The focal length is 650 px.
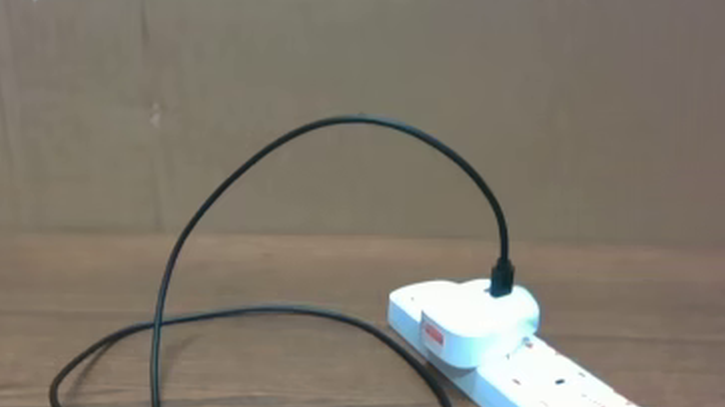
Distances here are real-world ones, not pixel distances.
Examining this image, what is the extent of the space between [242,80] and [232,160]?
75 millimetres

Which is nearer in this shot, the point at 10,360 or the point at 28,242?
the point at 10,360

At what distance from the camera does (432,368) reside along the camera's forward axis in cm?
43.3

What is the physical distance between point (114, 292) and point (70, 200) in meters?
0.158

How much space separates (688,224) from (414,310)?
33.5cm

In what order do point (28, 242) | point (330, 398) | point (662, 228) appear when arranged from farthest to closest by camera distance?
point (662, 228) > point (28, 242) > point (330, 398)

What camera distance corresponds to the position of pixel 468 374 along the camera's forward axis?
0.400 meters

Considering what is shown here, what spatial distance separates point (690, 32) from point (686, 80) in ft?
0.128

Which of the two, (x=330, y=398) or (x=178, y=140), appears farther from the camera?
(x=178, y=140)

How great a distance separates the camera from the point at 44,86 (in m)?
0.581

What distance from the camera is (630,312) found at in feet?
1.708

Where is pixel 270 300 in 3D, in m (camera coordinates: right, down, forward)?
(-0.074, 0.077, 0.509)

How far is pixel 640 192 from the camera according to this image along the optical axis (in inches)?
24.92

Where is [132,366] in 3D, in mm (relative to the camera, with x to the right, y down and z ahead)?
(-156, 110, 416)

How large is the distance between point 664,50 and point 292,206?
1.127 ft

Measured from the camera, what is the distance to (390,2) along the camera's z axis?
572 millimetres

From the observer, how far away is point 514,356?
1.321 ft

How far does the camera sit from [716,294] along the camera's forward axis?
1.824 feet

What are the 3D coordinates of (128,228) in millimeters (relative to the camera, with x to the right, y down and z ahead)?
(-236, 25, 629)

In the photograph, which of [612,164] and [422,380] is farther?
[612,164]

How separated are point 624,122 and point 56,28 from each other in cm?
51.0

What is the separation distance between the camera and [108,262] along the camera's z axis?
56.1cm

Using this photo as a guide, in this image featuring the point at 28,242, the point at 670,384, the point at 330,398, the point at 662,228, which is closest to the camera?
the point at 330,398
